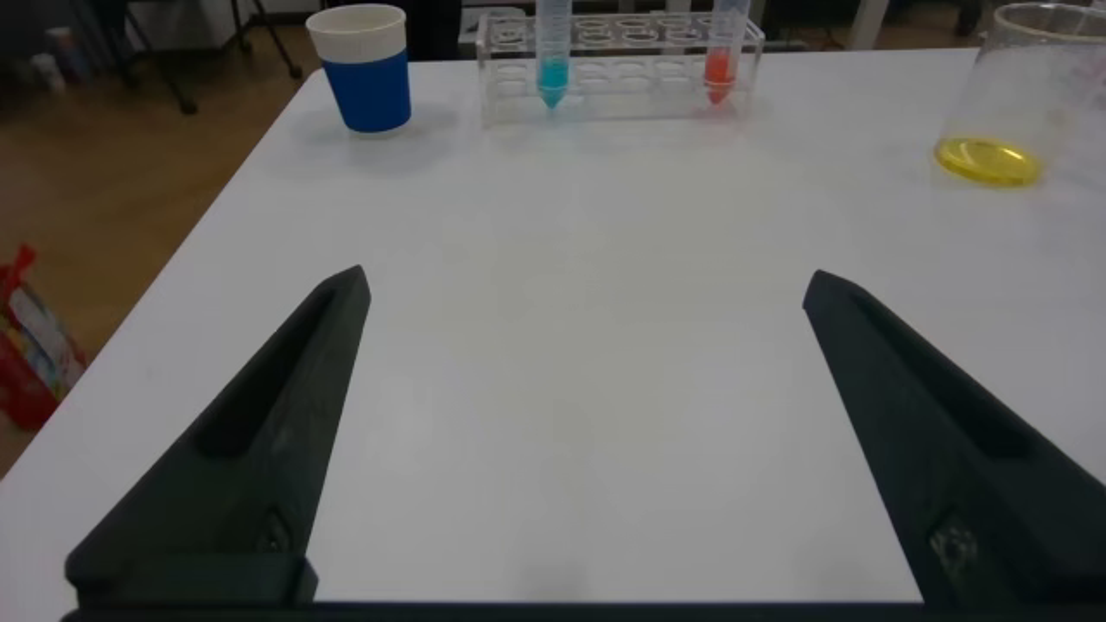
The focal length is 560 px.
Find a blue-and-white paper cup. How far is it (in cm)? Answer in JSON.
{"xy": [358, 35], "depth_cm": 41.6}
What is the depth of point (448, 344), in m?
0.31
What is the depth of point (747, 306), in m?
0.33
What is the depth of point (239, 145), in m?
2.04
